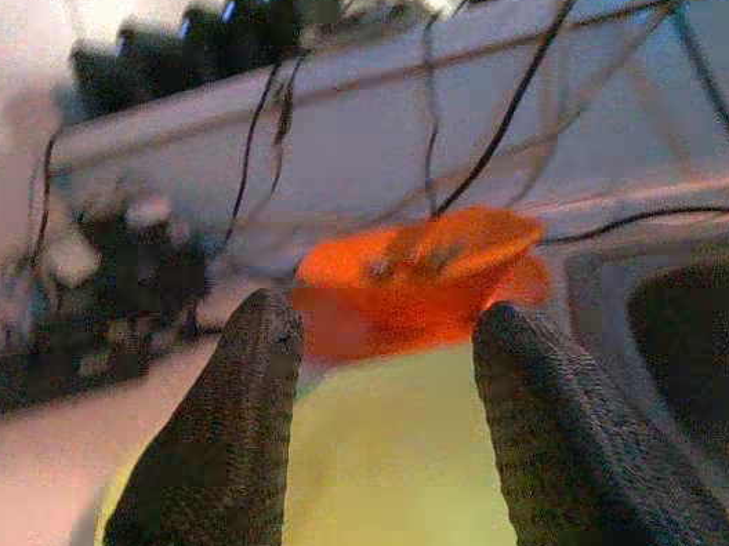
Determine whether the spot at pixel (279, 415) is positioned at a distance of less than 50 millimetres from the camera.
No.
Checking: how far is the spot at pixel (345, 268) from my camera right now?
503 millimetres.
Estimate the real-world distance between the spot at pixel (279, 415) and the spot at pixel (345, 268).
425 millimetres.
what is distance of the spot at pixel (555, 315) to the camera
423 millimetres.
